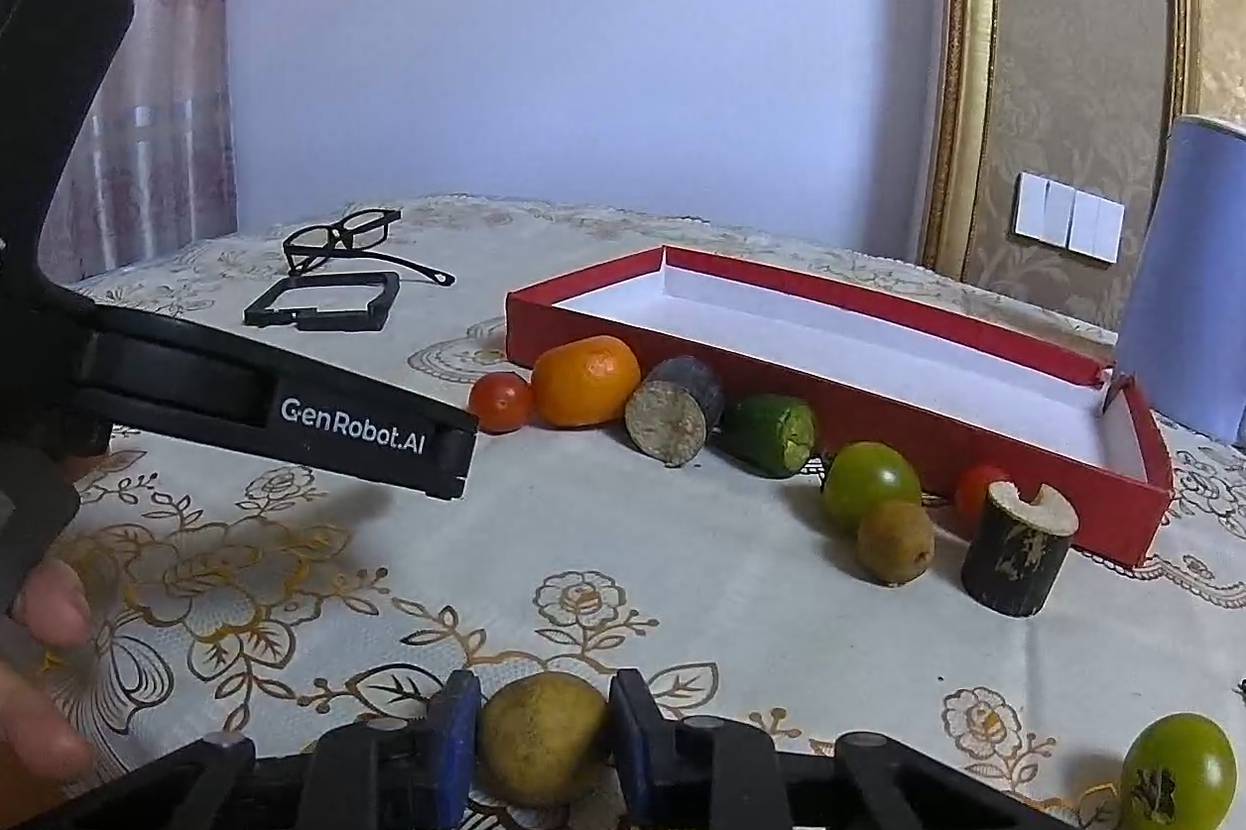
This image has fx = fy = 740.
Is pulling the green fruit at (x=868, y=475) to the right in the photo a way to move it away from the cherry tomato at (x=499, y=399)?
yes

If a pointer landed on the green fruit at (x=868, y=475) when it was meant for the cherry tomato at (x=499, y=399), which direction would correct it, right or left?
left

